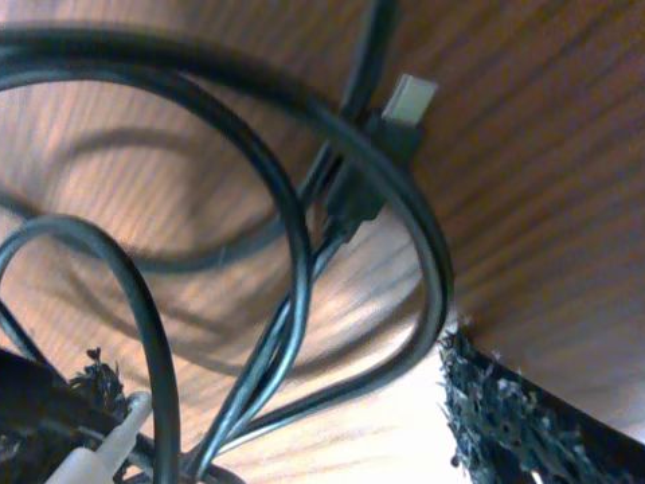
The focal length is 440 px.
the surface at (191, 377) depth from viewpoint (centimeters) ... 14.5
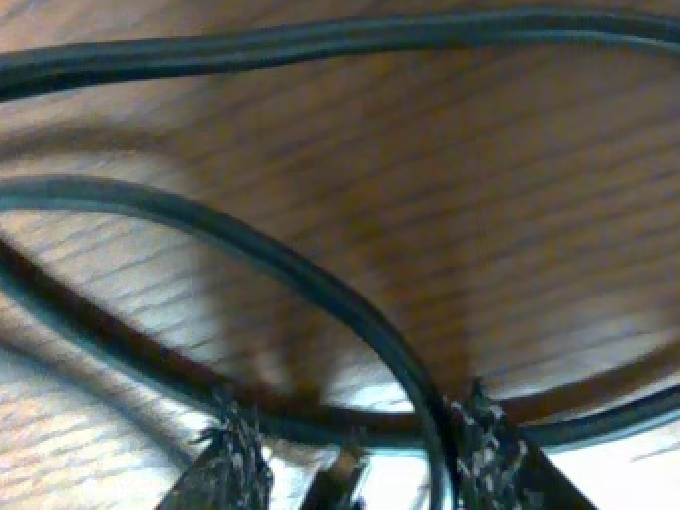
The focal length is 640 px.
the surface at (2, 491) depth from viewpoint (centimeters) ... 11.6
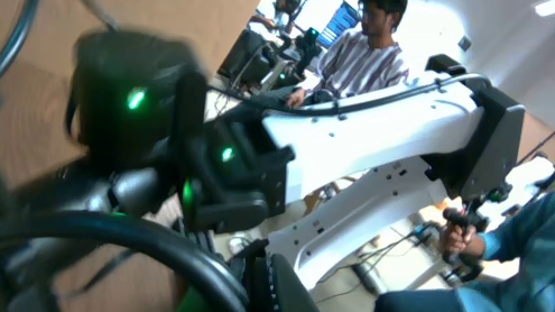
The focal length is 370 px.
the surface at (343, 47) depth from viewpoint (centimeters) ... 207.7
